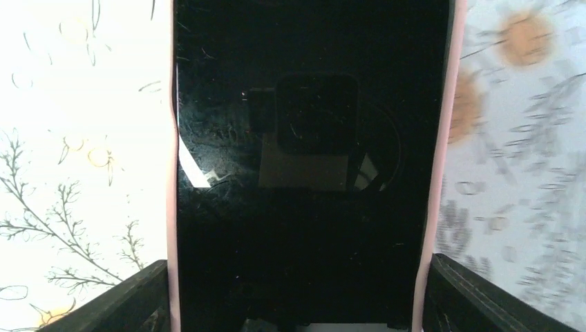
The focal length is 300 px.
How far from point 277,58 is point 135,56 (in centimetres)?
4.7

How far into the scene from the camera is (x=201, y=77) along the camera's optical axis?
86mm

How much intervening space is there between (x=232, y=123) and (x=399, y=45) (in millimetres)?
54

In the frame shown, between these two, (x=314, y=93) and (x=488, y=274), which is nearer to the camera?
(x=314, y=93)

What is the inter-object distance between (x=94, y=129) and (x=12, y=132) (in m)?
0.02

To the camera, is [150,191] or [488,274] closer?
[150,191]

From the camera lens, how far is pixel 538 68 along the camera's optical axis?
0.377 ft

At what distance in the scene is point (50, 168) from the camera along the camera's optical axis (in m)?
0.10

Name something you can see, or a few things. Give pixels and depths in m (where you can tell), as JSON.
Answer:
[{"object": "pink case", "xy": [442, 138]}, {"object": "black-screened phone", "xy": [304, 173], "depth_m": 0.090}]

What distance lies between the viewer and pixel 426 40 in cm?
8.6

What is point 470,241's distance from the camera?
12.6cm

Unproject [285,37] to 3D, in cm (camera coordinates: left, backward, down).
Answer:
(0.3, -8.6, -3.8)

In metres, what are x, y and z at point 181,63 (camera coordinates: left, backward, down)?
(0.033, -0.086, -0.030)

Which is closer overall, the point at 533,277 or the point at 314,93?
the point at 314,93

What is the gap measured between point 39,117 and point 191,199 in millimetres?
58

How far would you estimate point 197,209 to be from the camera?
0.296 ft

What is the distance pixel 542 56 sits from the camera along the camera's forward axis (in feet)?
0.38

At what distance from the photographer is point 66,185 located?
100mm
